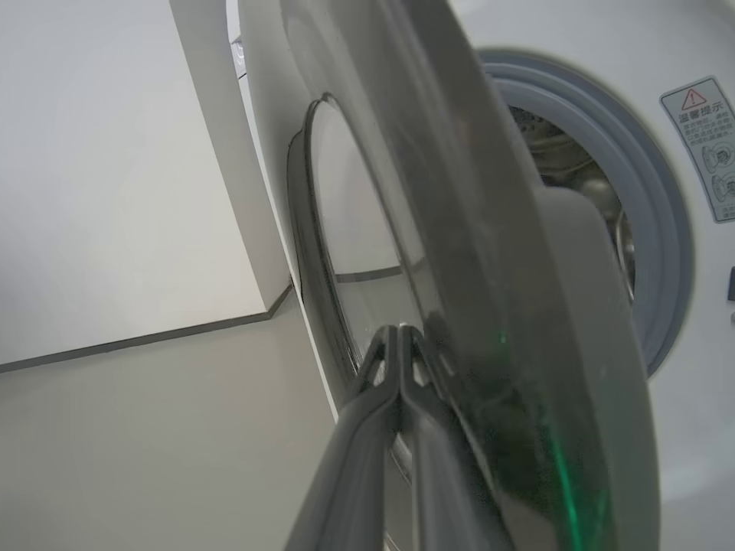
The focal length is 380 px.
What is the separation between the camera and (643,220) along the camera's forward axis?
0.691 ft

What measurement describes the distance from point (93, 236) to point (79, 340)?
440mm

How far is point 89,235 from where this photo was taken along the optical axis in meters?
1.49

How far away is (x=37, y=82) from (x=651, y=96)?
1.77 metres

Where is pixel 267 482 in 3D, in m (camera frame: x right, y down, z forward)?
(-0.193, 0.401, 0.740)

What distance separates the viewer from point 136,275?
5.068 ft

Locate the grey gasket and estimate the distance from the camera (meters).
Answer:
[663, 230], 0.206 meters

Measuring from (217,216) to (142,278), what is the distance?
1.314 ft

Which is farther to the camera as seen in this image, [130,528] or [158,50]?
[158,50]

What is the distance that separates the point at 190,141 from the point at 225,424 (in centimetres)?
101.8

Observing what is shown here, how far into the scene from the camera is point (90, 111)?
1.34 m

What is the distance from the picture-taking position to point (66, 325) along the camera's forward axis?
1.57 meters

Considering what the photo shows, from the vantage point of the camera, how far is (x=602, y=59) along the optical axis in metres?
0.20

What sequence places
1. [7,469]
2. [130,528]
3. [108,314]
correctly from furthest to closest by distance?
1. [108,314]
2. [7,469]
3. [130,528]

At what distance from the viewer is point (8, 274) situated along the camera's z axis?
152.1cm

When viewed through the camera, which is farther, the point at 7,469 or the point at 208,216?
the point at 208,216

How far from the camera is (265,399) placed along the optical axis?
102.7cm

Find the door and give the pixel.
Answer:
(510, 268)

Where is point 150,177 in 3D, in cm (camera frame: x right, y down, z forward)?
(-80.5, -36.3, 143.1)
